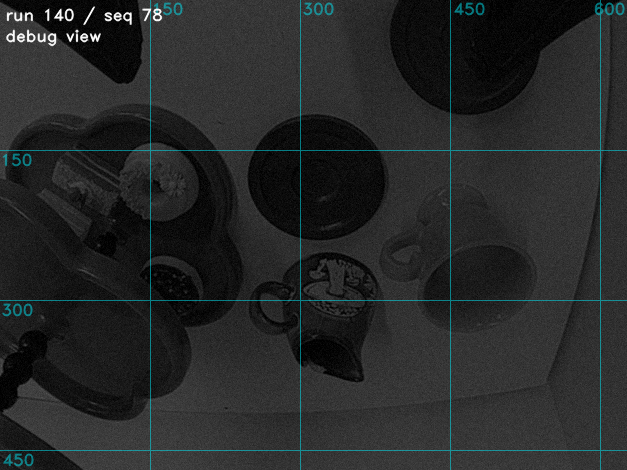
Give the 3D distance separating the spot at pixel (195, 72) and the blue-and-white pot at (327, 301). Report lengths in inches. ~8.5 inches
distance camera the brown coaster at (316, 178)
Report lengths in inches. Looks like 12.5 inches.
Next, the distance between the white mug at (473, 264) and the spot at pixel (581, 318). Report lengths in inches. I get 8.0 inches.
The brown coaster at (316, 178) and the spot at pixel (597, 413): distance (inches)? It's about 15.5 inches.
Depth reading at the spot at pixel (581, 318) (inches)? Maybe 14.9 inches.
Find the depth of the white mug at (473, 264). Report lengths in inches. 12.1 inches.
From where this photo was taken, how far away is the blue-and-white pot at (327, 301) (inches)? I'd say 13.0 inches.
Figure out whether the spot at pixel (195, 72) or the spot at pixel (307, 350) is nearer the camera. Pretty sure it's the spot at pixel (195, 72).
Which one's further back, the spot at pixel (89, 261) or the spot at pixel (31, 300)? The more distant is the spot at pixel (31, 300).
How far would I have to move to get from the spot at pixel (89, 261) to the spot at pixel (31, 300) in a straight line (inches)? Just about 3.7 inches.
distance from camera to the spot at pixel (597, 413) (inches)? The depth is 12.8 inches.
